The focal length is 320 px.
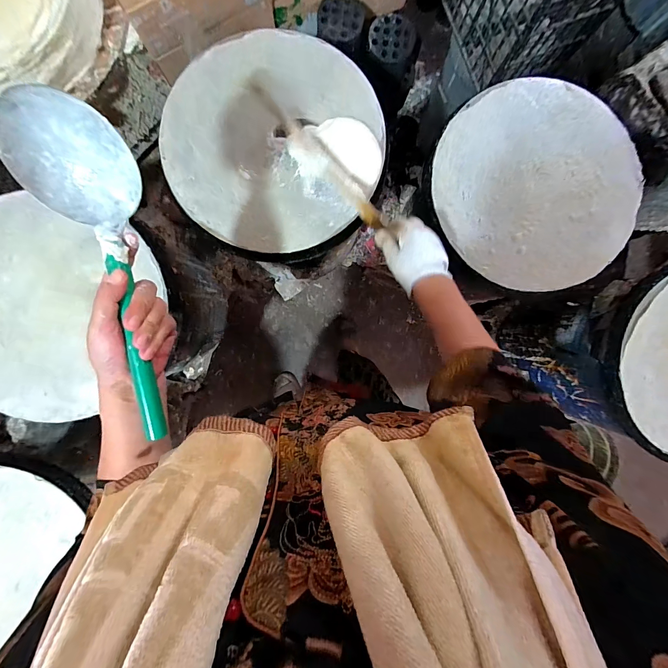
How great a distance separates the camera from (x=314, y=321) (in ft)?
4.256

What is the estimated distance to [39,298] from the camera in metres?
0.517

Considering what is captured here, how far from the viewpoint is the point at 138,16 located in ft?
1.715

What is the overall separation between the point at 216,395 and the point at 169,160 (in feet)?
3.039

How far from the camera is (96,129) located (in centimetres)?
26.7

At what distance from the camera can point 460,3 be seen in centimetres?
92.4

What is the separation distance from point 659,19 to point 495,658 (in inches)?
58.05

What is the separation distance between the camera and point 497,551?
173 millimetres

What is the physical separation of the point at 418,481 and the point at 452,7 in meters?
1.350

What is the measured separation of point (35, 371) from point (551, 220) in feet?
2.982

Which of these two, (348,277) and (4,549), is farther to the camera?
(348,277)

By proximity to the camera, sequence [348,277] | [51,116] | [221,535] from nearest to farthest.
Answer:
1. [221,535]
2. [51,116]
3. [348,277]

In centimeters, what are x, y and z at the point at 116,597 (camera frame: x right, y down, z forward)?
(-11.4, 13.8, 16.6)

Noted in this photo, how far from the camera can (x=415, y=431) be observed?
293 millimetres

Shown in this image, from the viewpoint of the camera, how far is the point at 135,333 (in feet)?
0.963

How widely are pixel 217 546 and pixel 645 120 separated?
3.679ft

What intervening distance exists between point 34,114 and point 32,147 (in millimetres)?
27

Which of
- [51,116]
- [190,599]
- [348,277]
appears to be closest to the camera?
[190,599]

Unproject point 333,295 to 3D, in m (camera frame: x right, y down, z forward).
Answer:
(-0.001, -0.157, 1.300)

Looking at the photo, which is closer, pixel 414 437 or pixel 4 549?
pixel 414 437

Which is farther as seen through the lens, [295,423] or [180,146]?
[180,146]

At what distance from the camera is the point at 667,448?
57.6 centimetres

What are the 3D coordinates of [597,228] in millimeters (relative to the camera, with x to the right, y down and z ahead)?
(459, -185, 554)
